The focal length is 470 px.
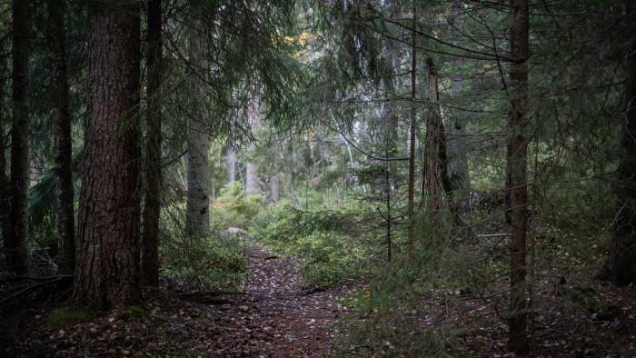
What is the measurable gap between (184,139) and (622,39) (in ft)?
17.0

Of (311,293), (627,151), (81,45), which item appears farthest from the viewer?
(311,293)

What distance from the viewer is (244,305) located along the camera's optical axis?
8320 mm

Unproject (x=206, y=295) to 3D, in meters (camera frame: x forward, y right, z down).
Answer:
(8.27, -1.97, 2.06)

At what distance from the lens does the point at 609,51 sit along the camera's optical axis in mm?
3496

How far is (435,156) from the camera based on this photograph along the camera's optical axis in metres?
6.26

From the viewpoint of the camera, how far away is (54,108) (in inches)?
277

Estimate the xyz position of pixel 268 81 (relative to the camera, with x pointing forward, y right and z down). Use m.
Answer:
(7.41, -0.78, -1.55)

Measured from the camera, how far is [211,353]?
610cm

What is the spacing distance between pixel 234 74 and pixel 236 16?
120 cm

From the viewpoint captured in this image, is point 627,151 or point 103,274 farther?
point 103,274

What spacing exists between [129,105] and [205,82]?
3.73ft

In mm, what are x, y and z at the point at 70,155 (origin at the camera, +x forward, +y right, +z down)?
(6883, -3642, -341)

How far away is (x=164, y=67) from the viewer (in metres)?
6.45

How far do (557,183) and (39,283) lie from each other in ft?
21.2

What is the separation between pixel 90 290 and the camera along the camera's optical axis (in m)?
6.06

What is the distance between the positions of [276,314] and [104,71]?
476 cm

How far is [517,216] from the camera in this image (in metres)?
5.02

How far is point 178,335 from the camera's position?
6246mm

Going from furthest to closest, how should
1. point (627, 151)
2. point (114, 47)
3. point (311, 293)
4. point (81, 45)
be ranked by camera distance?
point (311, 293)
point (81, 45)
point (114, 47)
point (627, 151)

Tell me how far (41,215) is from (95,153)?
9.84ft

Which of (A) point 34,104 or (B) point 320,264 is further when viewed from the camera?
(B) point 320,264

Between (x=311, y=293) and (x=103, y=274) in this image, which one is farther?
(x=311, y=293)
